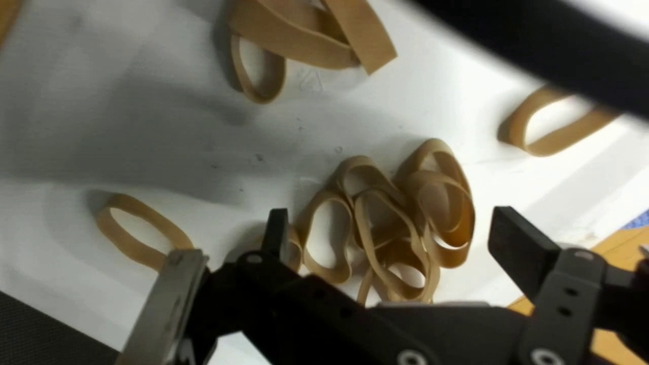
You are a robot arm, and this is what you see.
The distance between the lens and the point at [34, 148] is 16.9 centimeters.
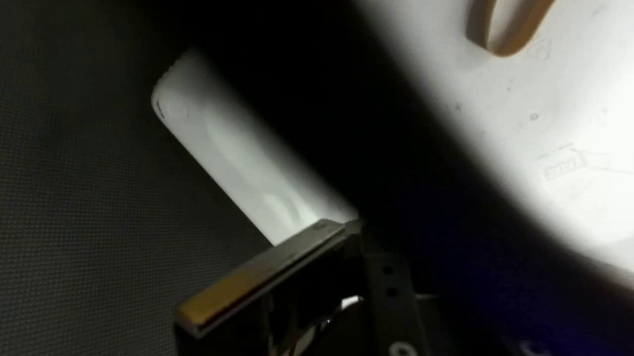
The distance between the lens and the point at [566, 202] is 20.6 centimeters.
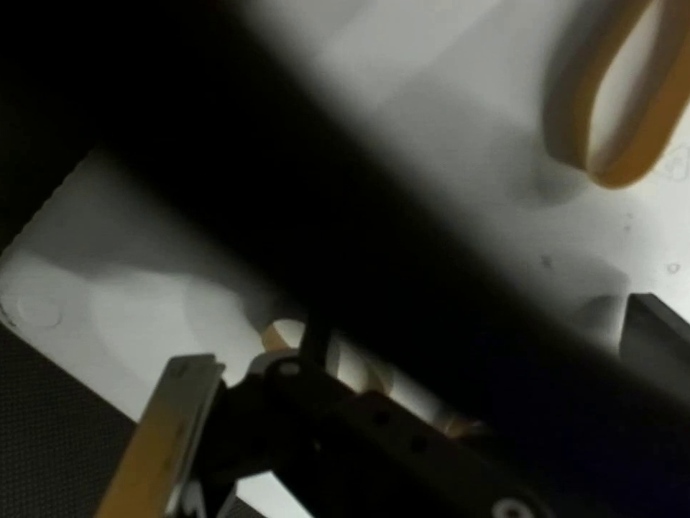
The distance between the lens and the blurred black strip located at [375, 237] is 15.6 centimeters.
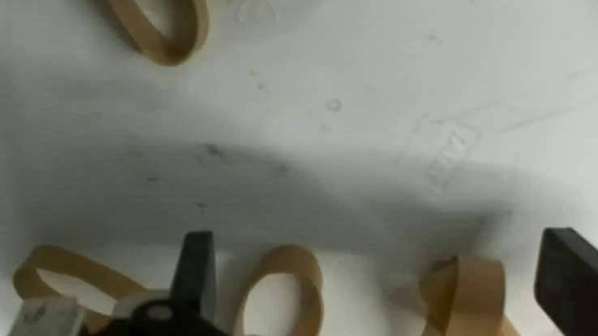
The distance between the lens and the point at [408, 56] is 15.6 centimeters.
